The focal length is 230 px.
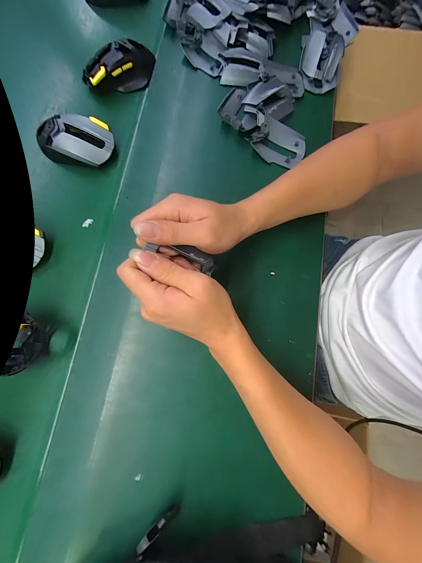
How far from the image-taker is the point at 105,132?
33.2 centimetres

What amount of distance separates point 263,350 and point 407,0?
91.2 cm

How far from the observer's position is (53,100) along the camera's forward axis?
366mm

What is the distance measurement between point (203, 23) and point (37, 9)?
1209 mm

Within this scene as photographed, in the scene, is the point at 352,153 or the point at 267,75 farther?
the point at 267,75

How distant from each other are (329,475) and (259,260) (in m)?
0.23

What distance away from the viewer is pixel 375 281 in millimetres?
316

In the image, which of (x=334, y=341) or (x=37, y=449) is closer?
(x=37, y=449)

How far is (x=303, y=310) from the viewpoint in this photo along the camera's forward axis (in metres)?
0.31

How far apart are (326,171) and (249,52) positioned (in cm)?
25.9

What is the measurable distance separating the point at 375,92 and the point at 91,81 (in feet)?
1.91

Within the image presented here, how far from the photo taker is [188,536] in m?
0.25

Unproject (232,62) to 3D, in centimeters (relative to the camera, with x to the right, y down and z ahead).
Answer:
(3.4, -34.3, 36.4)

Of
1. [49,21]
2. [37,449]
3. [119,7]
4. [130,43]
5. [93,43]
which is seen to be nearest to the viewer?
[37,449]

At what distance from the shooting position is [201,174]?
0.35m

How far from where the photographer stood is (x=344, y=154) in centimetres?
28.4

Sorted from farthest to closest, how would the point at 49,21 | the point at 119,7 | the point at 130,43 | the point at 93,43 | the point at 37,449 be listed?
the point at 93,43, the point at 49,21, the point at 119,7, the point at 130,43, the point at 37,449

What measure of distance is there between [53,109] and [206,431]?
0.52m

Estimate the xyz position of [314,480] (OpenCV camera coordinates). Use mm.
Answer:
(96, 186, 216)

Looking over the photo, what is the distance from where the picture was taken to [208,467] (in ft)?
0.88

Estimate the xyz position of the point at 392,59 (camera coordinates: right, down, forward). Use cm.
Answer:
(36.4, -44.5, 46.4)

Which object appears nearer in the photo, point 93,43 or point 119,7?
point 119,7

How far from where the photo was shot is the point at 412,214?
0.99m
